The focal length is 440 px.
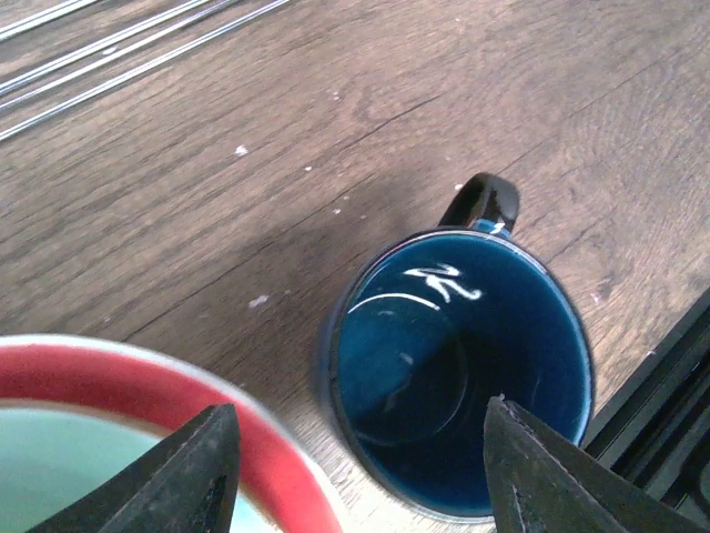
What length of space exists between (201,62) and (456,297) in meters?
0.179

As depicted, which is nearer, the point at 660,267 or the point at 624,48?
the point at 660,267

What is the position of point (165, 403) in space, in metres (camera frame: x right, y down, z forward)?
(-0.064, 0.044, 0.144)

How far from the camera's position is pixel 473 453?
0.173 m

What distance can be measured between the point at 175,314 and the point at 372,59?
0.178 metres

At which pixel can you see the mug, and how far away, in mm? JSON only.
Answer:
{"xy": [466, 366], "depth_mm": 205}

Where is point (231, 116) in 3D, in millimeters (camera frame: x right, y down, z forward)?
(-67, -80, 225)

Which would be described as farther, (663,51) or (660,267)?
(663,51)

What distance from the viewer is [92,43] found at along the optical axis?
218 mm

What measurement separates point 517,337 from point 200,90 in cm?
19.6

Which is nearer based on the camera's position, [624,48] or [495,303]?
[495,303]

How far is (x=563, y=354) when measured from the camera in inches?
5.88

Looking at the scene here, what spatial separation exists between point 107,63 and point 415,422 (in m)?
0.232

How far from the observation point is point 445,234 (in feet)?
0.469

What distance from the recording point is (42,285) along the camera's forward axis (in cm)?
18.9

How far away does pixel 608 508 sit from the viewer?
5.3cm

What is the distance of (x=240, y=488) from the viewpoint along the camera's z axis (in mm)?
142

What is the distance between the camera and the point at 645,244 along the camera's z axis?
0.265 metres
